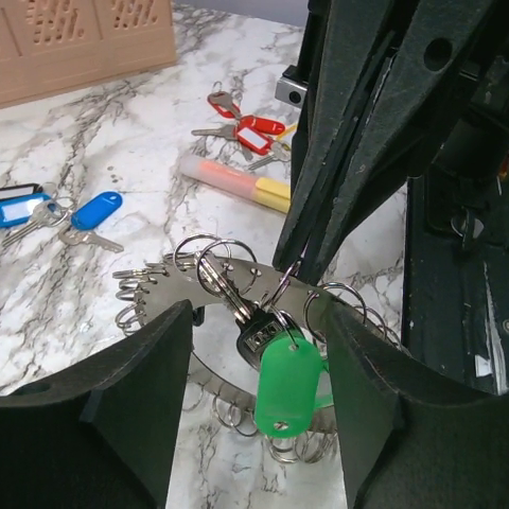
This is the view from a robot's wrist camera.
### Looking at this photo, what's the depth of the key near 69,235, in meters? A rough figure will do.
0.33 m

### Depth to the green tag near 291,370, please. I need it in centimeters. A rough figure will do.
16 cm

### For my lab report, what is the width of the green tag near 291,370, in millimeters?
22 mm

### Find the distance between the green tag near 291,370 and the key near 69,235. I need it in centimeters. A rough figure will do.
25 cm

